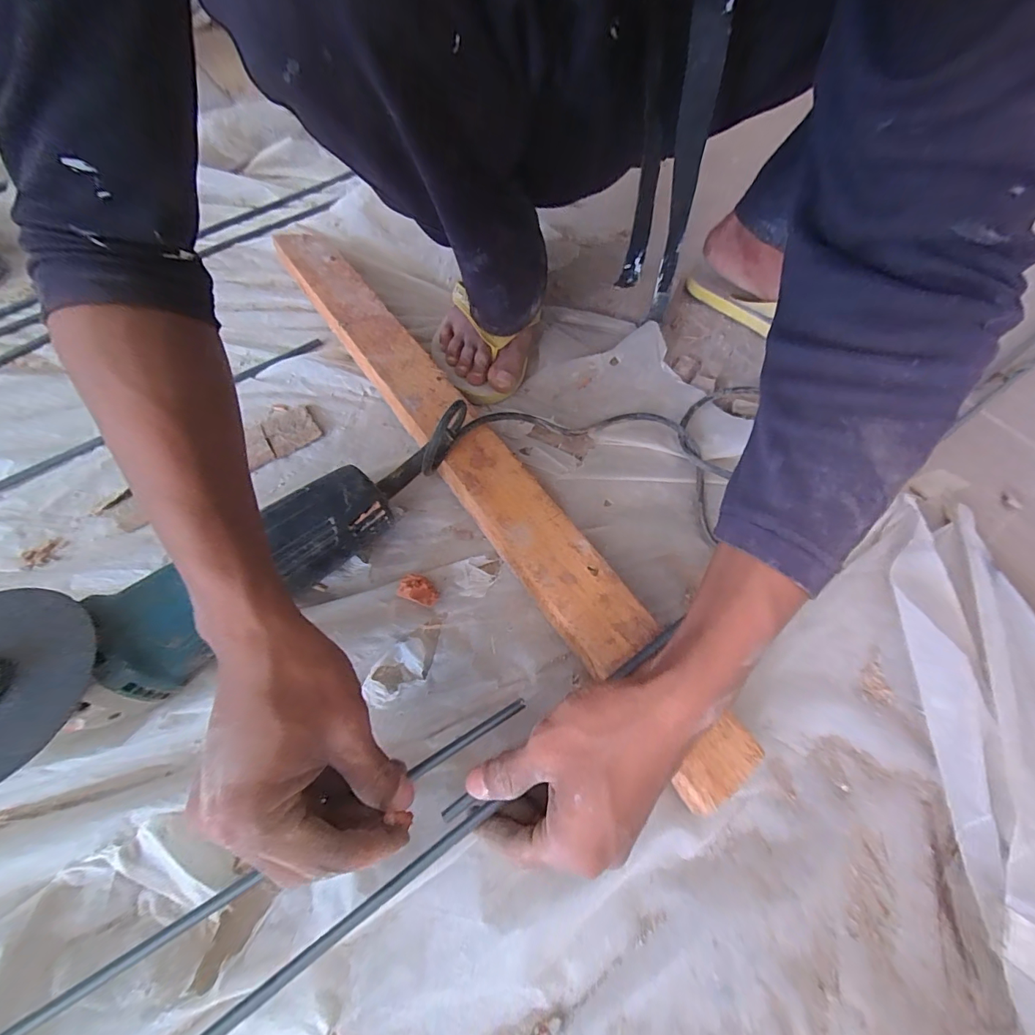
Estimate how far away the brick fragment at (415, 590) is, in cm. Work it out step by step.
Edges: (399, 583), (439, 597)
True size ≈ 3.1 cm
Apparent size = √((439 − 399)² + (597 − 583)²) = 42 px
Focal length ≈ 440 px
Depth = focal length × true size / apparent size = 440 × 3.1 / 42 = 32.5 cm
